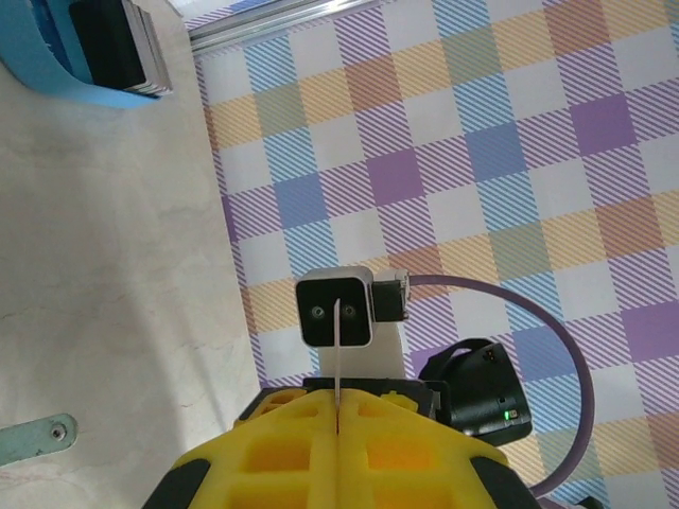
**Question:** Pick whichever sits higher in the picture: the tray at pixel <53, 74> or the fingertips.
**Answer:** the tray at pixel <53, 74>

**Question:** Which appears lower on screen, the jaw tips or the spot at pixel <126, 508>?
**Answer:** the spot at pixel <126, 508>

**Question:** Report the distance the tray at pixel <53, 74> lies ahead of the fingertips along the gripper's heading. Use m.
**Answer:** 0.298 metres

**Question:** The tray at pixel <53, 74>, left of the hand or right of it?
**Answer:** left

